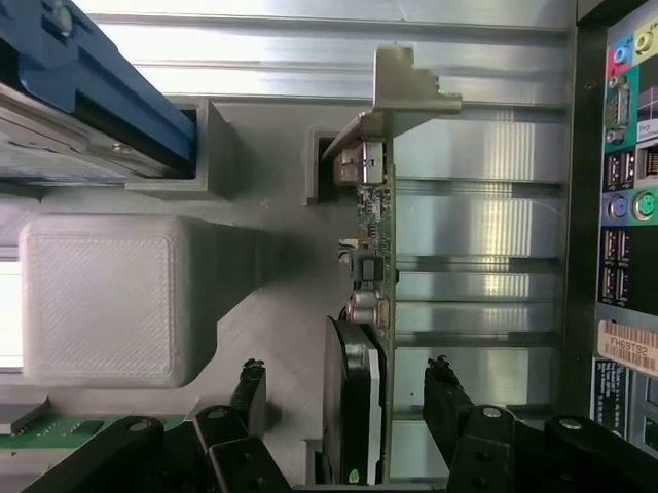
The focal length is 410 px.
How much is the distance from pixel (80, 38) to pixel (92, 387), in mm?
Roughly 71 millimeters.
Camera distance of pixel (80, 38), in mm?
84 millimeters.
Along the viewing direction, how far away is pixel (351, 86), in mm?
Around 206 millimeters.
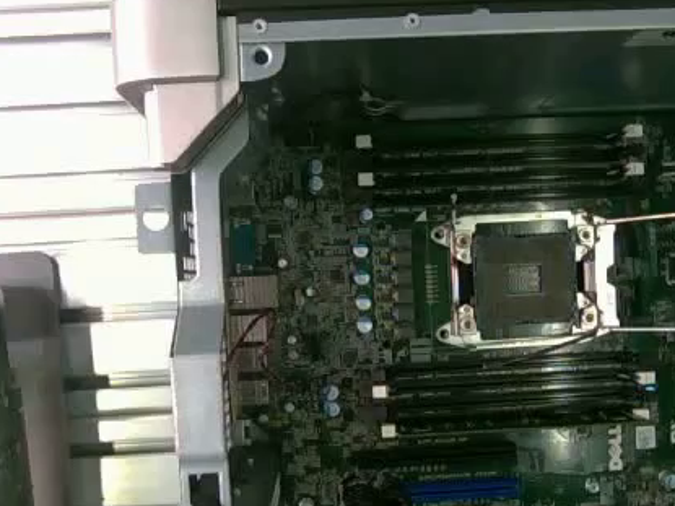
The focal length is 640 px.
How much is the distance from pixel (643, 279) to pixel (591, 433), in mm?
Roughly 93 millimeters.
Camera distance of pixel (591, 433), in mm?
356 millimeters.
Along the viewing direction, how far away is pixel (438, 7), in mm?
Around 216 millimeters.
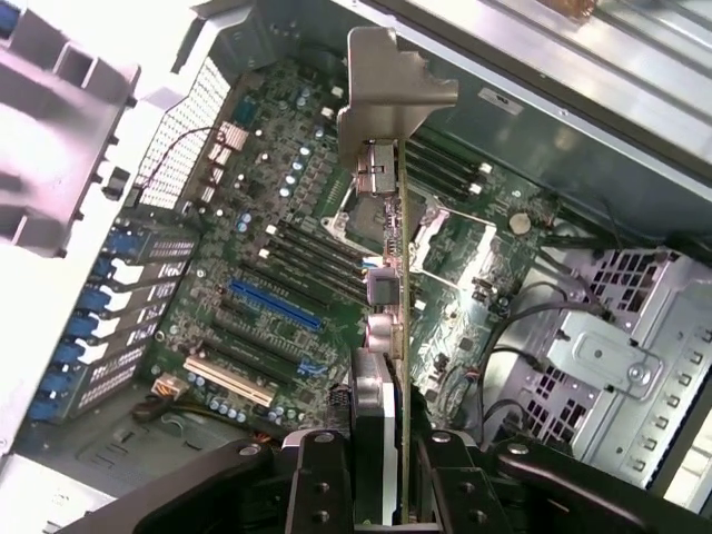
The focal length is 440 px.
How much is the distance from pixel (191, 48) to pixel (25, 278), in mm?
Roughly 301 millimeters.
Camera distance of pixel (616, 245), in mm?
404 millimeters.
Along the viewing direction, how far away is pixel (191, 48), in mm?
Around 262 millimeters.
